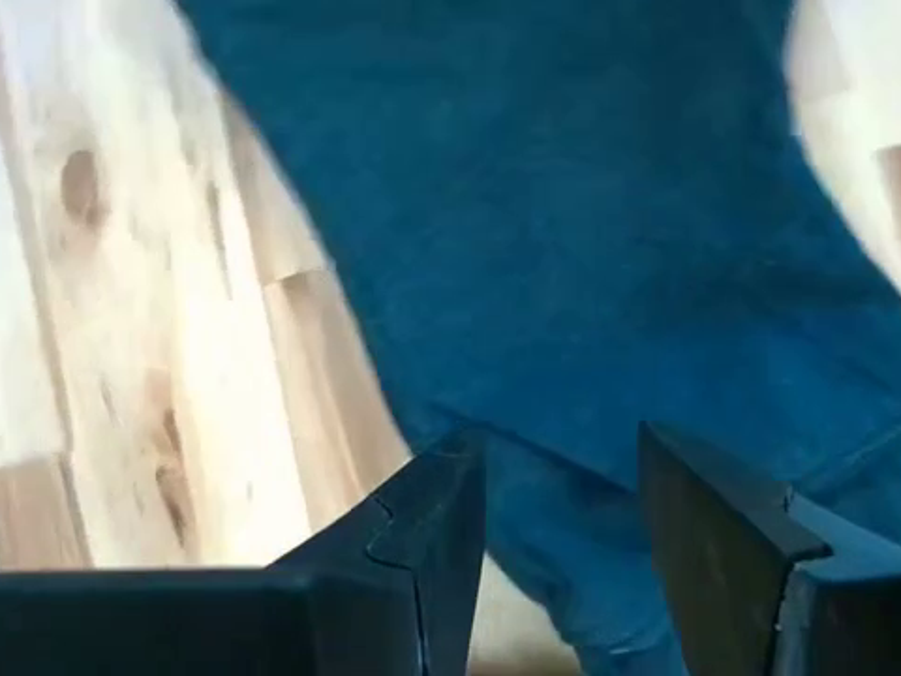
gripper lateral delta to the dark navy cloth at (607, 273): 2.2 cm right.
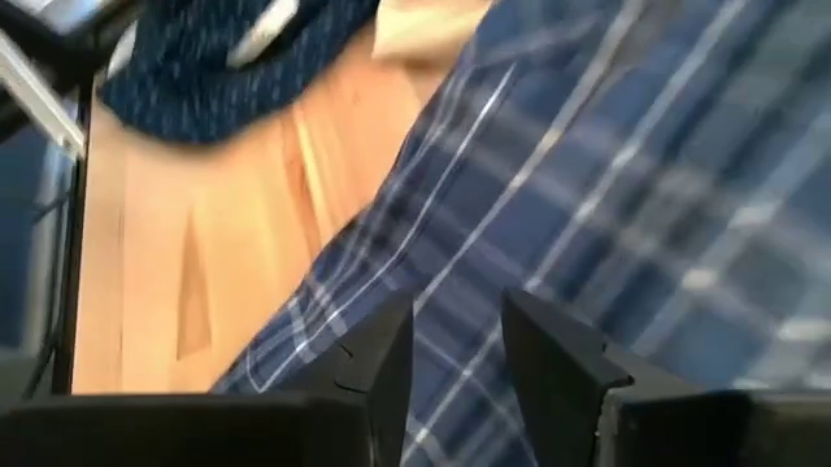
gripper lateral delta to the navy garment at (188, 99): 20.0 cm left.
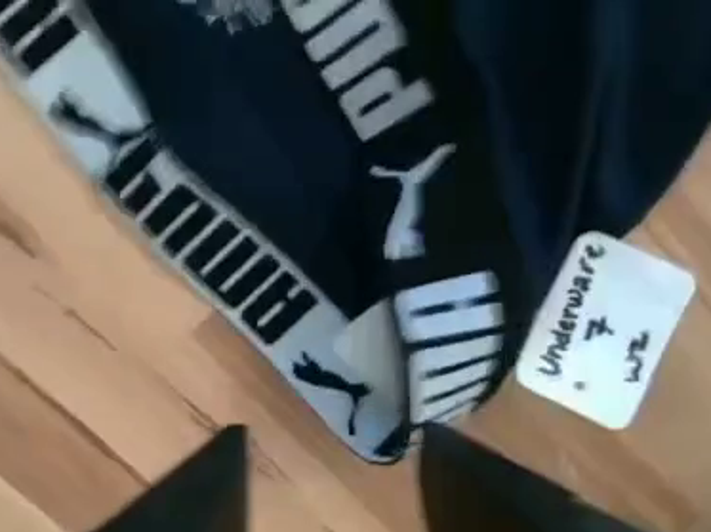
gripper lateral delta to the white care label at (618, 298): 9.0 cm right.
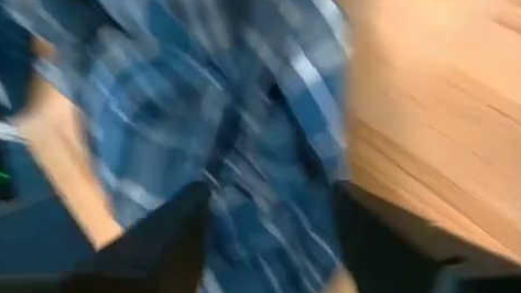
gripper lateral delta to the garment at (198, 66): 2.9 cm left.
